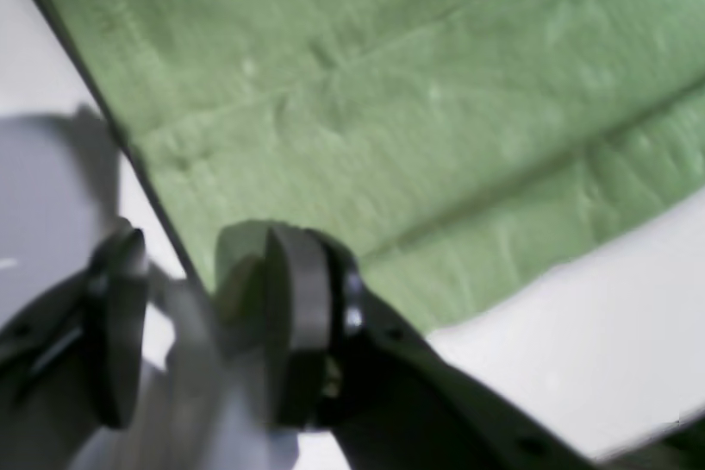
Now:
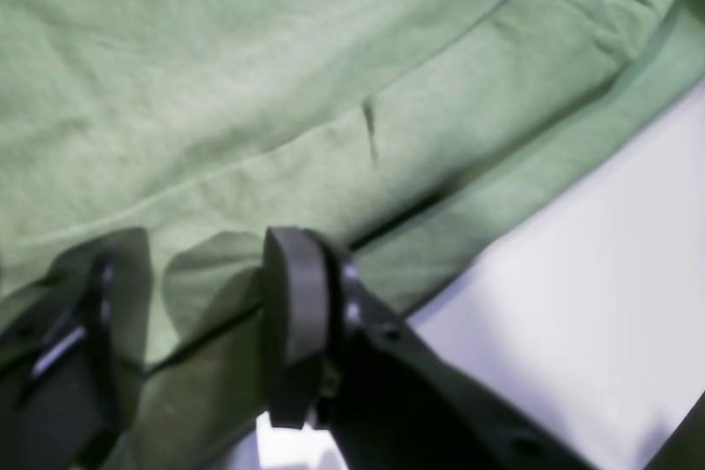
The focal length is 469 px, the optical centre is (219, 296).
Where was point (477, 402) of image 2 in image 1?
on the gripper
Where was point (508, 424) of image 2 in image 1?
on the gripper
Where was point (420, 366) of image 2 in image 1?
on the gripper
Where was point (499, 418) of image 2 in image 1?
on the gripper
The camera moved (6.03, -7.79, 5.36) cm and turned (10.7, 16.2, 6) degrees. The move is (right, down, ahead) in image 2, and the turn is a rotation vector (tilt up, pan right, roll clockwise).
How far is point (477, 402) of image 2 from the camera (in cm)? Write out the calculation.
Same point in image 1: it moves with the camera, so can't triangulate
Depth ≈ 6.4 cm
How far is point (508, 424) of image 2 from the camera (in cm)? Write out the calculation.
Same point in image 1: it moves with the camera, so can't triangulate
Depth ≈ 6.1 cm
